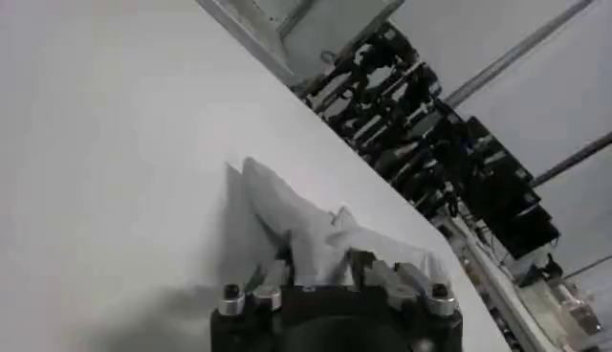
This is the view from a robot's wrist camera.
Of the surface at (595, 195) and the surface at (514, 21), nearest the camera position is the surface at (514, 21).
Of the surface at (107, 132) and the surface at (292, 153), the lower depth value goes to the surface at (107, 132).
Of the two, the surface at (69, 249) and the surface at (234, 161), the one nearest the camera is the surface at (69, 249).
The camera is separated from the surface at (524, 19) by 163.4 cm.
